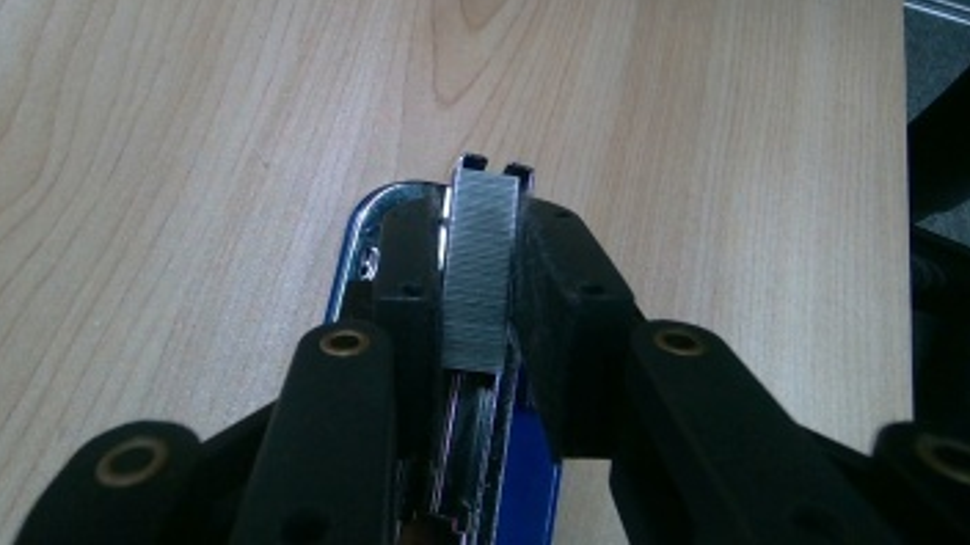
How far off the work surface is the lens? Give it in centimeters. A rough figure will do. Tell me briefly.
The camera is at 14 centimetres.
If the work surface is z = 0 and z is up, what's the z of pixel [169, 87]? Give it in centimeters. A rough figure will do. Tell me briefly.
Its height is 0 centimetres.
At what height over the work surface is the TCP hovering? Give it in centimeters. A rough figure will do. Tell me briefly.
The drop is 4 centimetres.
